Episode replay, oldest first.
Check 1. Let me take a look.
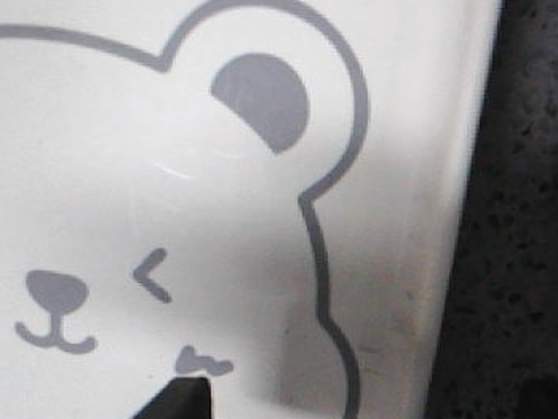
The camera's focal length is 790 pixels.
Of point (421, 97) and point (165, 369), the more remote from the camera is point (165, 369).
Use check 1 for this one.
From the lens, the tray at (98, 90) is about 0.14 m away.
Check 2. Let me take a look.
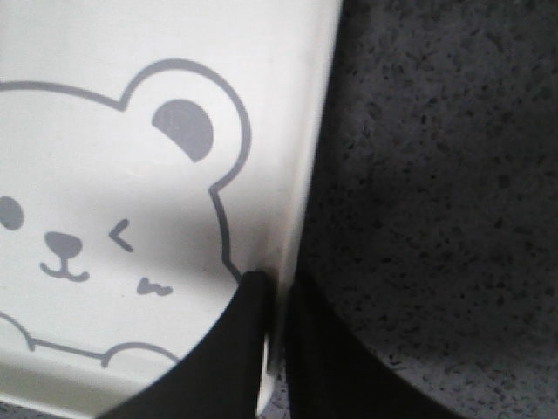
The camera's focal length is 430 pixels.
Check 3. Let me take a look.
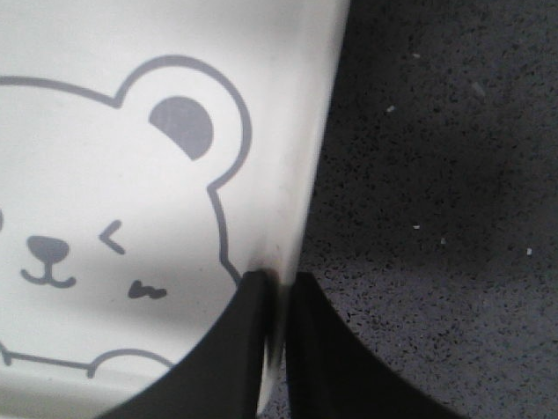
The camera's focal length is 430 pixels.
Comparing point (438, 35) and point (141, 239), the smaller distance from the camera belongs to point (141, 239).
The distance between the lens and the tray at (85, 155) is 0.12 m.
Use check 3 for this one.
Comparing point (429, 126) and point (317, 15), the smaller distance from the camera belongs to point (317, 15).
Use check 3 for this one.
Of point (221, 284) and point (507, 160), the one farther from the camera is point (507, 160).
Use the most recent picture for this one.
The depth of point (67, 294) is 0.14 m.
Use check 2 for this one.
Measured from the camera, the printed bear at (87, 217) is 0.12 m away.
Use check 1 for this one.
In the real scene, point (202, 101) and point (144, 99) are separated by 0.01 m, point to point.
